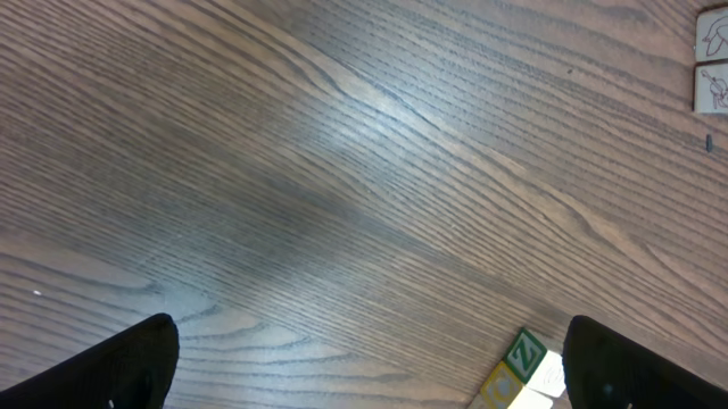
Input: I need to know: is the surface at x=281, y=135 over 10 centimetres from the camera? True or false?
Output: true
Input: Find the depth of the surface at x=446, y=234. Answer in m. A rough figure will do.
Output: 0.24
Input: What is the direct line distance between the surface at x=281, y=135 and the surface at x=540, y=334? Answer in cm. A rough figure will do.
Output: 24
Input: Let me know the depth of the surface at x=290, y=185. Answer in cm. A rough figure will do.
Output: 22
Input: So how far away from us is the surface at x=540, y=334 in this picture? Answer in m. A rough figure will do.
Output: 0.28
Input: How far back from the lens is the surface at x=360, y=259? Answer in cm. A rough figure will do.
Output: 24
